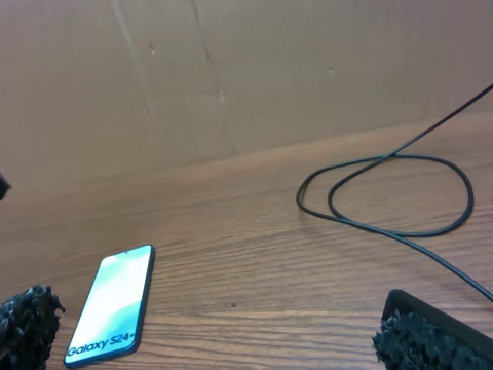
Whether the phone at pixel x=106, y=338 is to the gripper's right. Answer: no
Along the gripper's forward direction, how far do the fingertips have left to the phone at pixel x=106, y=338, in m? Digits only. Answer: 0.161
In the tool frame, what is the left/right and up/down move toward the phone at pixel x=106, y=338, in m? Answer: left by 0.116 and down by 0.204
